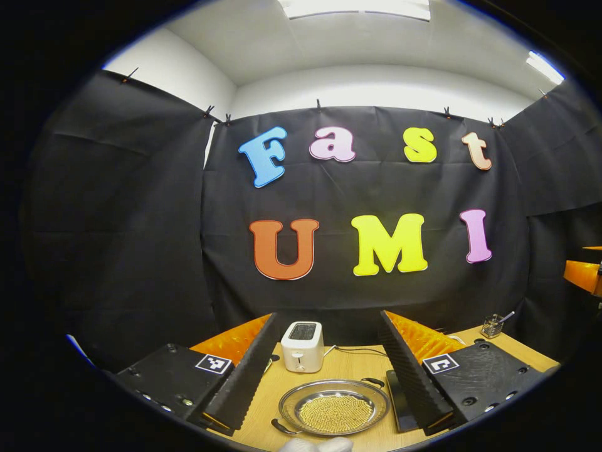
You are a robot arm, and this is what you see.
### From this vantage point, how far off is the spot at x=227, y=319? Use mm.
831 millimeters

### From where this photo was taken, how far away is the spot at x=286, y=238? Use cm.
82.9 centimeters

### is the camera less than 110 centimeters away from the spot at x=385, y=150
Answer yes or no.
Yes

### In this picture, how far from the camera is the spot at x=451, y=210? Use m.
0.722 meters

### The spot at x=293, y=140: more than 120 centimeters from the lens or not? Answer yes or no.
No

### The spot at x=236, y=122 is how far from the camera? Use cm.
98.0 centimeters

